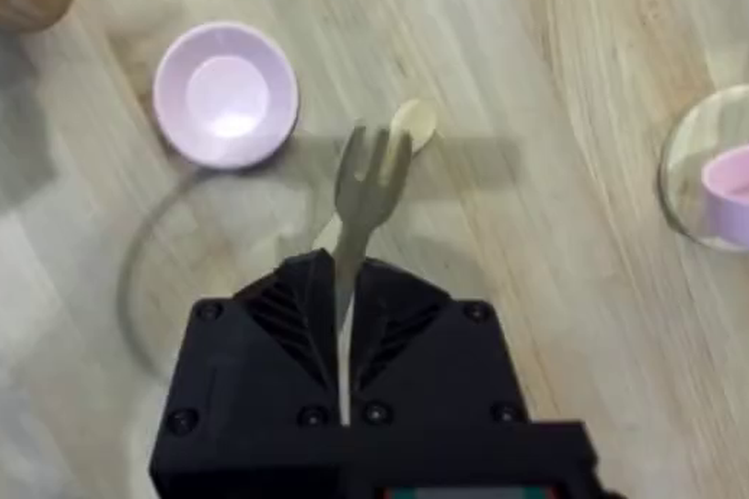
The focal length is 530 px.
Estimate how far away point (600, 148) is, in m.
0.323
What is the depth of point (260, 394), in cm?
12.3
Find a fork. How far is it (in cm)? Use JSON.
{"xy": [367, 187], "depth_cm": 20.1}
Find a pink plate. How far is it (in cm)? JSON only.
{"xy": [226, 91], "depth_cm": 29.8}
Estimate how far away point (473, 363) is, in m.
0.128
